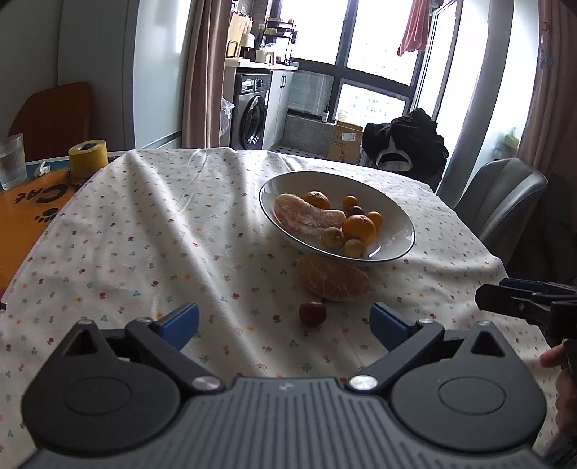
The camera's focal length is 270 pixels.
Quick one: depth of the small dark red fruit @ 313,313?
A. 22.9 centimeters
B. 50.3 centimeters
A
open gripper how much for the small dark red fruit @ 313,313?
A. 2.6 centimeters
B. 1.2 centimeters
A
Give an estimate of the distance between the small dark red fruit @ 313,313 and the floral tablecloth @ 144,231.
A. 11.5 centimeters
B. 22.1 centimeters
B
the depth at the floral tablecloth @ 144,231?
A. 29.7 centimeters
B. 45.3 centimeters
A
